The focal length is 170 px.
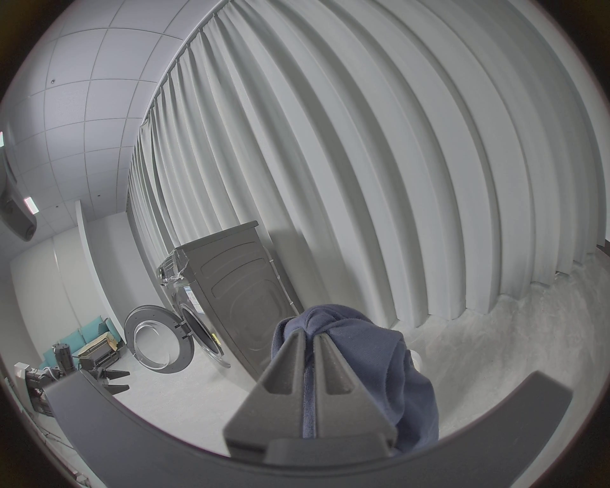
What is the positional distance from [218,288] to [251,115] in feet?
2.96

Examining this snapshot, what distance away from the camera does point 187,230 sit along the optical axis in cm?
138.1

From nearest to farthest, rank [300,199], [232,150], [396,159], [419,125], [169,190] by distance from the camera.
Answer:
[419,125], [396,159], [300,199], [232,150], [169,190]

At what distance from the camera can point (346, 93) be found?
53.4cm

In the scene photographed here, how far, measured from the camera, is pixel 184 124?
3.449 feet

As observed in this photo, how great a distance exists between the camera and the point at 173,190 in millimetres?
1299

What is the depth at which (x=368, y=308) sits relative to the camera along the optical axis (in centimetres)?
86.2

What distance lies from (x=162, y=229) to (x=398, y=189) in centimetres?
215.7

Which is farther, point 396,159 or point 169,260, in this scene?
point 396,159

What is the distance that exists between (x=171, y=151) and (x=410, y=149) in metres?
1.86

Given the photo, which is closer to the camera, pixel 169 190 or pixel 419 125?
pixel 419 125

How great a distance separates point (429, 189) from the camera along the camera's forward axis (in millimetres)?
542

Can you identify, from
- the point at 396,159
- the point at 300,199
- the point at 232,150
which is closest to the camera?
the point at 396,159

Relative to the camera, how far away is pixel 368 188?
2.214 ft

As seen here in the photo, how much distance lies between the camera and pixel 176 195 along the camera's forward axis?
51.34 inches

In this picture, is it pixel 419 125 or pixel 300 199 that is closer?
pixel 419 125

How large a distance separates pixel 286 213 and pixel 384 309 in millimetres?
761

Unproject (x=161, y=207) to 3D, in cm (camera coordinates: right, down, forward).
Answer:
(-156.3, -38.8, 142.2)

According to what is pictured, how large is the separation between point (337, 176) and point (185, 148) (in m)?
1.33

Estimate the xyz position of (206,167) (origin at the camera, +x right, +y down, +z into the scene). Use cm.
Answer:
(-73.2, -55.9, 103.6)

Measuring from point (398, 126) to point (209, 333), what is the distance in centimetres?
113.2

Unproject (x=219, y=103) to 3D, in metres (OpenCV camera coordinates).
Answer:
(-0.568, -0.925, 0.807)

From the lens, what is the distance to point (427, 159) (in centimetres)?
50.2
